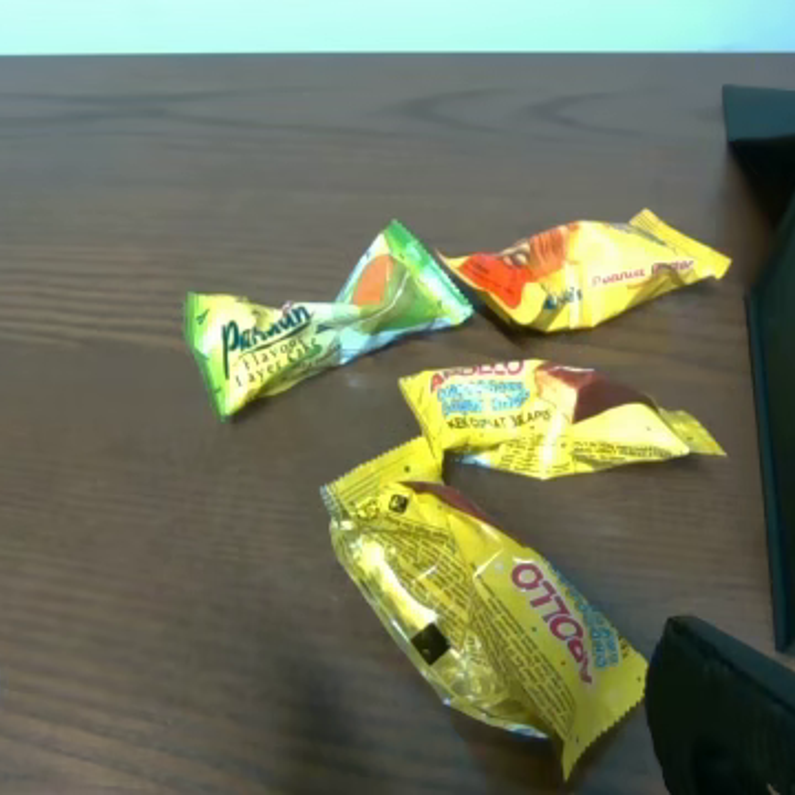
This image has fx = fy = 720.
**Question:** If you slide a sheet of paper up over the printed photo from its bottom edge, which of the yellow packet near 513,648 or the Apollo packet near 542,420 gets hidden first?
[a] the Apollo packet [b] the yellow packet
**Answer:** [b]

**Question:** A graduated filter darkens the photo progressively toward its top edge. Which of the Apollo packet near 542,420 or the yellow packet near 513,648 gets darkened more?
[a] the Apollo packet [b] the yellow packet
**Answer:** [a]

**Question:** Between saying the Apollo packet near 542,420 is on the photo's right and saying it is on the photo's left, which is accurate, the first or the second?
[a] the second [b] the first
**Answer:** [b]

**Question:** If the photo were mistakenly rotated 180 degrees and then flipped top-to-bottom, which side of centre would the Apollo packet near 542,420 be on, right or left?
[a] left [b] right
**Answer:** [a]

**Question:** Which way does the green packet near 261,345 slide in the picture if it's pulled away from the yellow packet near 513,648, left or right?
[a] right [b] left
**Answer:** [b]

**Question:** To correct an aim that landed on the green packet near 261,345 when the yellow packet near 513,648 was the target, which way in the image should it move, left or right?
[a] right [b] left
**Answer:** [a]

